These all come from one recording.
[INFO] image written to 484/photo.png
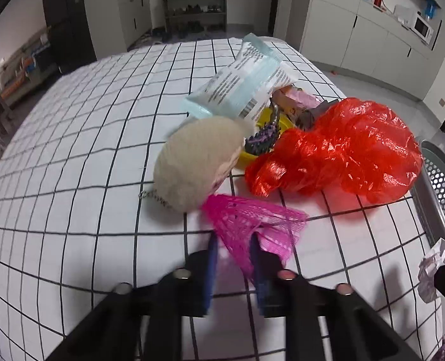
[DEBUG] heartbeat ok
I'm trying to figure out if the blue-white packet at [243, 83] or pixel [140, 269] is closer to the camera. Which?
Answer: pixel [140, 269]
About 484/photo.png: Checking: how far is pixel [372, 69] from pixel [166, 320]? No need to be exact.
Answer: about 213 cm
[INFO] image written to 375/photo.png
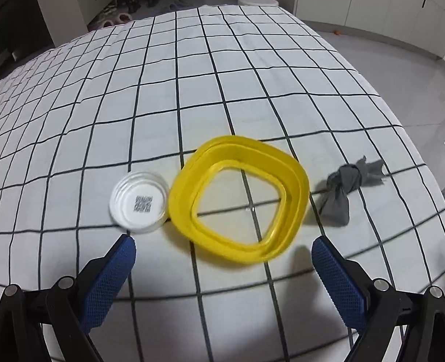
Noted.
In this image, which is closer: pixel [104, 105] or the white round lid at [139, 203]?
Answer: the white round lid at [139, 203]
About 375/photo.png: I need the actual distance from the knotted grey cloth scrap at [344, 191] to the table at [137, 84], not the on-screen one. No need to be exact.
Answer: about 21 cm
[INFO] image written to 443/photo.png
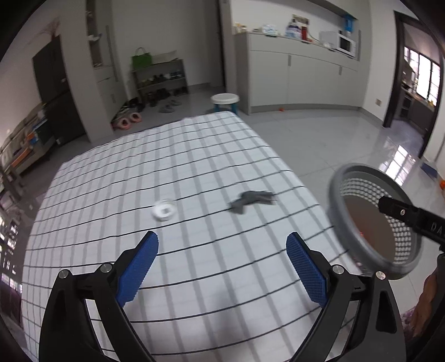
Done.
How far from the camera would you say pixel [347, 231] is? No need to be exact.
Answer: about 19 cm
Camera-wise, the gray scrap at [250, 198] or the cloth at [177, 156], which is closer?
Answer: the gray scrap
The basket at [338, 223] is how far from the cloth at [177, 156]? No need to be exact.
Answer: about 34 cm
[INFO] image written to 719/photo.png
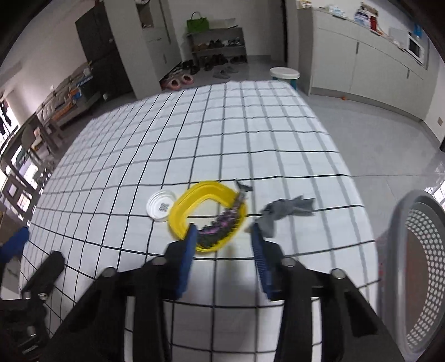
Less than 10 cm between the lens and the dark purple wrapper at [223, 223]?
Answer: no
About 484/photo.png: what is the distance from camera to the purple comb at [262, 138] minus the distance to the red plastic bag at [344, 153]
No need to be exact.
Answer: about 5 cm
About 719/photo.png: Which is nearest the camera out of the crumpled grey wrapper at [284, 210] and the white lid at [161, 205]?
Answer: the crumpled grey wrapper
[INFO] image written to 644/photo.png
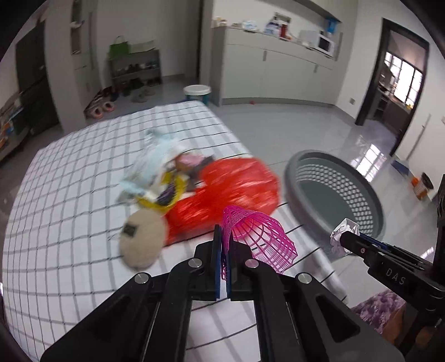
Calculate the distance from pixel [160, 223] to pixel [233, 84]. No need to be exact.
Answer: about 161 cm
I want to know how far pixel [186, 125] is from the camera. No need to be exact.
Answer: about 42 cm
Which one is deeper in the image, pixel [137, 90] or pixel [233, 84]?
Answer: pixel [137, 90]
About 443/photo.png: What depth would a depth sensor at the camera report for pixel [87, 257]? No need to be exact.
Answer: about 20 cm
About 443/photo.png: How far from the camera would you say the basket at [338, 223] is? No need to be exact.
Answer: about 21 cm
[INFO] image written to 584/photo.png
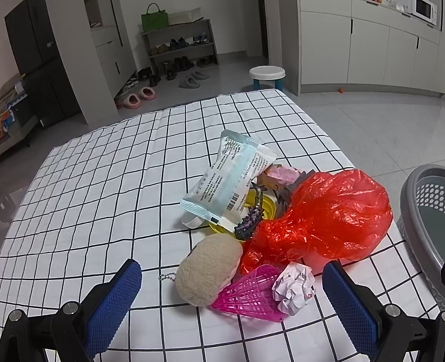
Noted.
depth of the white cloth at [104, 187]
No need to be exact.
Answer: about 36 cm
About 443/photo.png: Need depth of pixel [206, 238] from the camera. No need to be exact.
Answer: about 23 cm
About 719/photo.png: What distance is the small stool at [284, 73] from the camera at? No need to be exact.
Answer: about 106 cm
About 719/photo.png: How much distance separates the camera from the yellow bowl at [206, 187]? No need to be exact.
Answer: about 19 cm
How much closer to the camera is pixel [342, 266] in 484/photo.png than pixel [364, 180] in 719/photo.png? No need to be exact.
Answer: 54 cm
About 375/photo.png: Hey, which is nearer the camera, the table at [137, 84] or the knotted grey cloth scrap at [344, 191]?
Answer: the knotted grey cloth scrap
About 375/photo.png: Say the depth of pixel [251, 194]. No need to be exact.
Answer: about 14 cm
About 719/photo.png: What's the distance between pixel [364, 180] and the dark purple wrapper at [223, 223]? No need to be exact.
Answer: about 89 cm
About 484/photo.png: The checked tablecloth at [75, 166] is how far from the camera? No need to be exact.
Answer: about 17 cm
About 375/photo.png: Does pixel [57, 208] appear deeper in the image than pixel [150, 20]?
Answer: no
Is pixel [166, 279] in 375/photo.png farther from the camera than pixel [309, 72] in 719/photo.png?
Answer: no
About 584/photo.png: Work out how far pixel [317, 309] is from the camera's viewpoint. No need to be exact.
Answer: about 17 cm
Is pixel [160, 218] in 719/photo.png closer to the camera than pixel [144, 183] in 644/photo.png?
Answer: yes
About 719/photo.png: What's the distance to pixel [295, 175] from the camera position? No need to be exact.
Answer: about 20 cm
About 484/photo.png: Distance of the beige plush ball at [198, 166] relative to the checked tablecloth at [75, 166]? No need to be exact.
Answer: about 17 cm
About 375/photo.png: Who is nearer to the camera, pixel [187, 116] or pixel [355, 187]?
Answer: pixel [355, 187]
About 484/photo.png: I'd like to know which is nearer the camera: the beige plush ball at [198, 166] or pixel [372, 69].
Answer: the beige plush ball at [198, 166]
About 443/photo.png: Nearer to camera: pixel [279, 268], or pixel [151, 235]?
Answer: pixel [151, 235]
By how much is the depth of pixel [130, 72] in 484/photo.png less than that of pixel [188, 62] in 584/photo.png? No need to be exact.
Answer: 217 cm
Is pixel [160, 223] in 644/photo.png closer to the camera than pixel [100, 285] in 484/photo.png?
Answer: no
